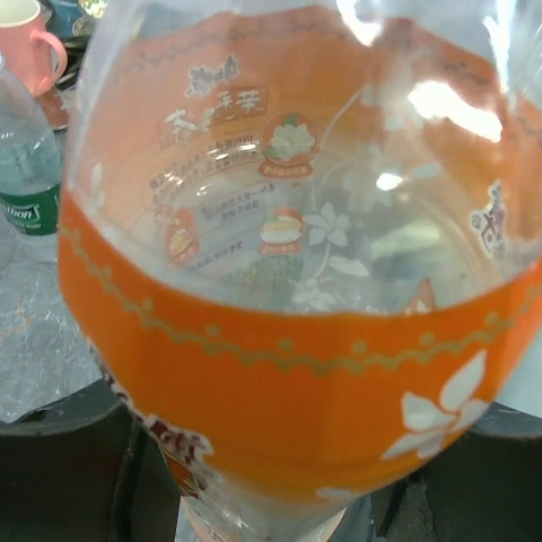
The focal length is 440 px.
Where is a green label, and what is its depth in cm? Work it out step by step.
Pixel: (28, 211)
Opposite edges: (4, 213), (57, 209)
Size in pixels = √((57 - 4)² + (213 - 209)²) = 53 px
Actual size ≈ 4.5 cm
Depth = focal length × actual size / size in pixels = 440 × 4.5 / 53 = 37.4 cm
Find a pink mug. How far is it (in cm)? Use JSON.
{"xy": [9, 40], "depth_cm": 50.9}
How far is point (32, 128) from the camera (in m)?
0.337
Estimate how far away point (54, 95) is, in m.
0.593
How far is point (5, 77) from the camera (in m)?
0.307
